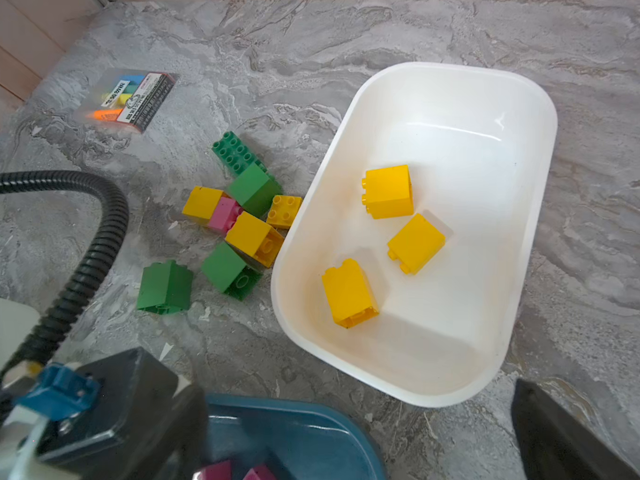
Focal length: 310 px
Pulled directly away from the camera, would the dark green oblong lego near x=229, y=147 lead the way ahead of the yellow lego near x=348, y=292?
=> yes
Suppose someone at the camera is told the yellow lego near x=348, y=292 is rightward of the pink lego near x=226, y=212. Were they told the truth?
=> yes
If the yellow lego near x=348, y=292 were nudged slightly to the left from the camera's view, would the yellow lego near x=348, y=292 and the dark green oblong lego near x=229, y=147 end up further apart or closer together?
=> closer together
In the camera's view, which direction should the gripper travel to get farther from the pink lego near x=226, y=212, left or right?
=> right
